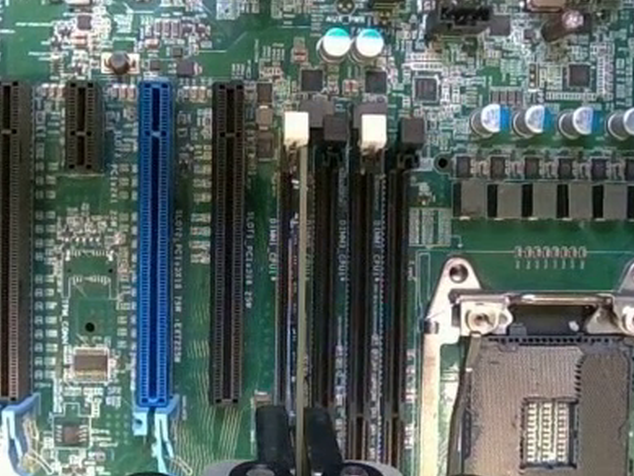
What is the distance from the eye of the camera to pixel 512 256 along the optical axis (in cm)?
19.6

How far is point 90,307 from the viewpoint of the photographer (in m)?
0.180

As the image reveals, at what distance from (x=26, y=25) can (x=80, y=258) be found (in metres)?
0.069

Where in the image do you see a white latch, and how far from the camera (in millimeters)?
(295, 129), 168 millimeters

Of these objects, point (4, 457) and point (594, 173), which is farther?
point (594, 173)

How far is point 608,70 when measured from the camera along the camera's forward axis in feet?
0.654

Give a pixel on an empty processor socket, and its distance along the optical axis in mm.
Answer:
[546,396], 197 mm

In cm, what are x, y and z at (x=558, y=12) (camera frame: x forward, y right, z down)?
(19.7, 7.1, -6.7)

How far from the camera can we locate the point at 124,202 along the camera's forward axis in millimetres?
181

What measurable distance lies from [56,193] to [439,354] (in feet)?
0.397

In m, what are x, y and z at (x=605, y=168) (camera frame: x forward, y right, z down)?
(0.199, 0.085, -0.021)

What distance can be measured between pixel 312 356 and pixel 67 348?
7.1 centimetres

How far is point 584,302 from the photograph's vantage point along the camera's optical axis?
197 mm

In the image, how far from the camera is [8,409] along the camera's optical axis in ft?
0.544

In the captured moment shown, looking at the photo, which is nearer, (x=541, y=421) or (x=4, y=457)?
(x=4, y=457)

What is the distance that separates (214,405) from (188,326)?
0.023 metres

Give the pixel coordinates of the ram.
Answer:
(302, 307)

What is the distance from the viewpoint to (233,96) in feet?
0.581

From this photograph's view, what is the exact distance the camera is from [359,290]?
0.617 feet
